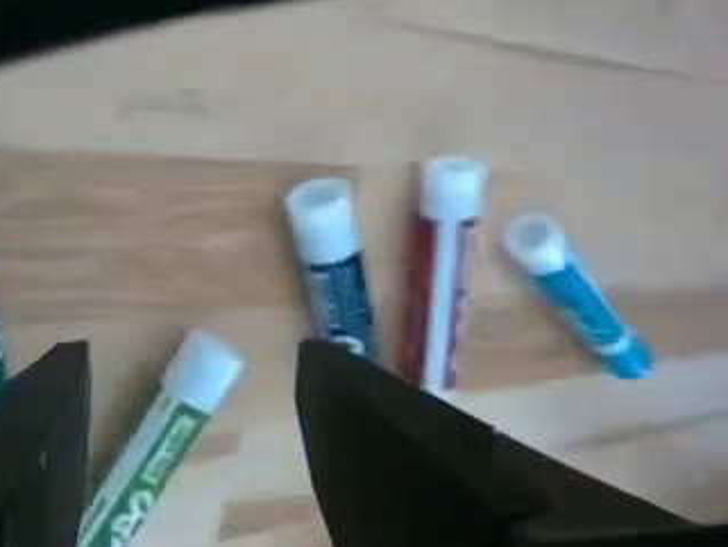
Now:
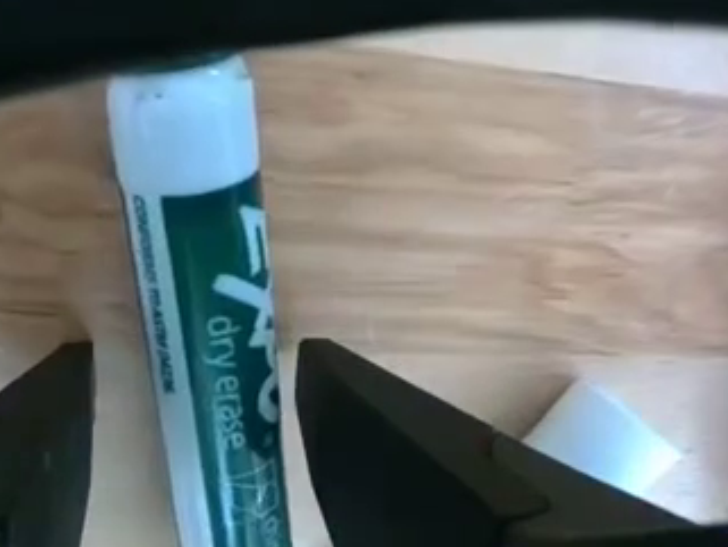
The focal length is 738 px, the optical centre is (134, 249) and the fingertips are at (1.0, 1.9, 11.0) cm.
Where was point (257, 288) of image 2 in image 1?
out of view
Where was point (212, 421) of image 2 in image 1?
out of view
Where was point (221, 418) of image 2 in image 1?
out of view
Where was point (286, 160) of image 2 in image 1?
out of view
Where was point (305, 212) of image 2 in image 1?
[2, 239]
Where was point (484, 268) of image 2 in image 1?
[116, 266]
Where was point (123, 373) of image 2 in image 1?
out of view
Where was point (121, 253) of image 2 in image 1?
out of view
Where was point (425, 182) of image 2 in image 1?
[70, 219]
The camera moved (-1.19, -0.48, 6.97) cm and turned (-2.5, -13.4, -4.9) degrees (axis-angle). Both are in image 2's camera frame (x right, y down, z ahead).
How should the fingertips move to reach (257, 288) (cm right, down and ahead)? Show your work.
In image 1: out of view, so can't triangulate
Depth by eye ≈ 8.8 cm
Right of the camera = (x - centre x) * depth / focal length = (257 - 134) * 8.8 / 738 = 1.5 cm
Down from the camera = (y - centre y) * depth / focal length = (288 - 249) * 8.8 / 738 = 0.5 cm
Offset = (right, down, depth) - fingertips = (1.5, 0.5, 8.8) - (1.0, 1.9, 11.0) = (0.5, -1.4, -2.2) cm
Between the fingers? no
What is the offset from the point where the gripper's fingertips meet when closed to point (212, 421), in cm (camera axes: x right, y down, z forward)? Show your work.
In image 1: out of view, so can't triangulate
Depth by eye ≈ 9.2 cm
Right of the camera = (x - centre x) * depth / focal length = (212 - 134) * 9.2 / 738 = 1.0 cm
Down from the camera = (y - centre y) * depth / focal length = (421 - 249) * 9.2 / 738 = 2.1 cm
Offset = (right, down, depth) - fingertips = (1.0, 2.1, 9.2) - (1.0, 1.9, 11.0) = (0.0, 0.2, -1.8) cm
Between the fingers? yes
